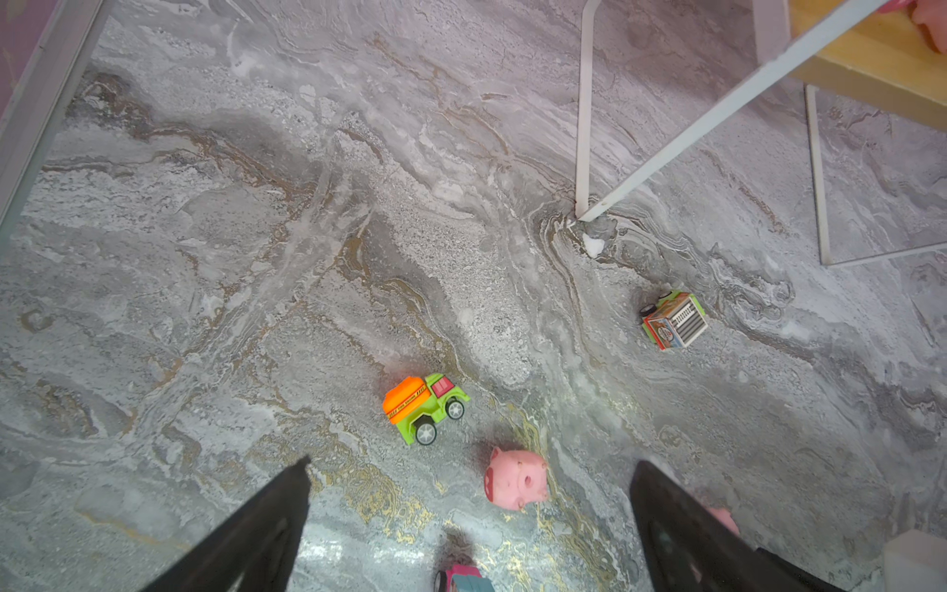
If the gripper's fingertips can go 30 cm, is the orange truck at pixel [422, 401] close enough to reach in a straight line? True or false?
True.
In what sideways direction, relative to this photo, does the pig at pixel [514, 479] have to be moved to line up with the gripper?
Left.
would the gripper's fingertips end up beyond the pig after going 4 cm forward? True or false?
False.
